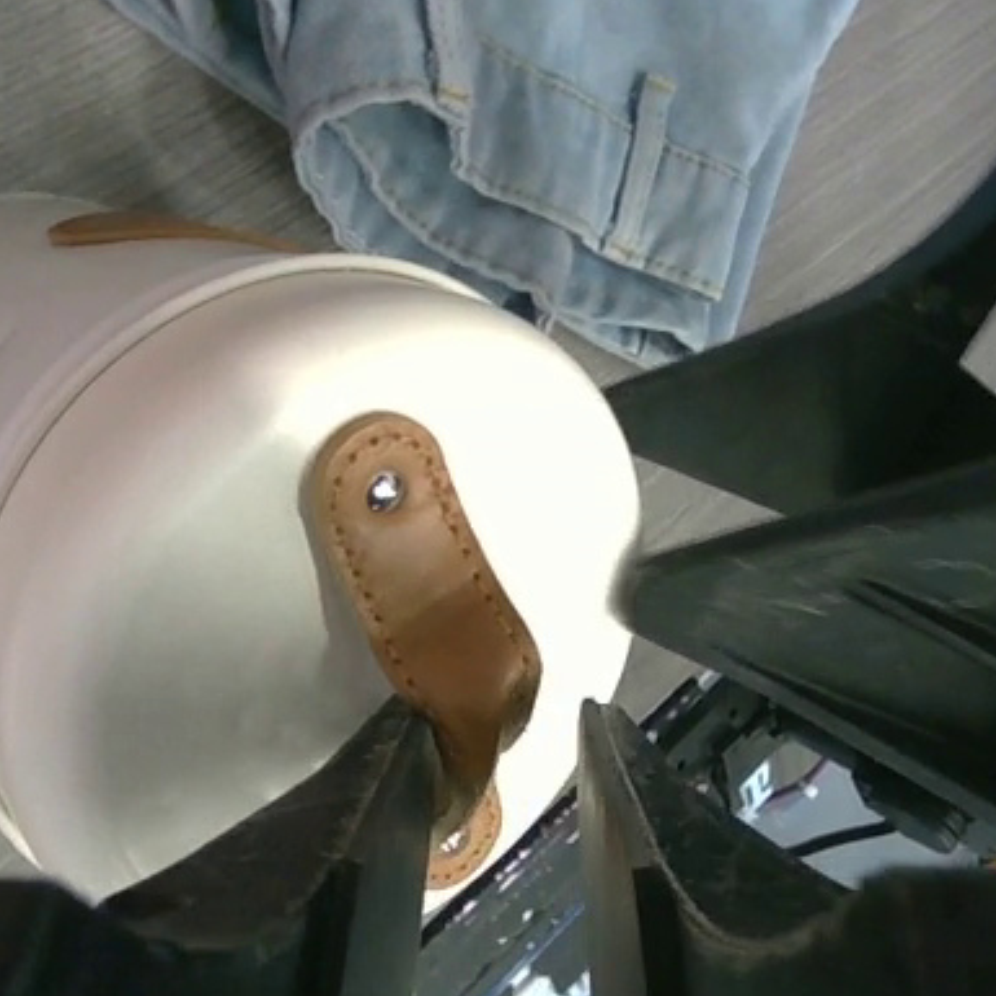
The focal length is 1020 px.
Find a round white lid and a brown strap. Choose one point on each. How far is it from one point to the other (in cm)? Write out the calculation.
Round white lid: at (164, 666), depth ≈ 12.4 cm
Brown strap: at (451, 642), depth ≈ 13.1 cm
Offset in the image plane ≈ 3.5 cm
Depth offset = 13.1 − 12.4 = 0.7 cm
Straight-line distance = √(offset in the image plane² + depth offset²) = √(3.5² + 0.7²) = 3.6 cm
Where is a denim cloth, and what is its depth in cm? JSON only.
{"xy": [567, 138], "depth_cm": 30.8}
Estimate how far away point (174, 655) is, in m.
0.124
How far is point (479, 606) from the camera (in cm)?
13.2
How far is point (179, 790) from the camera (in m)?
0.131
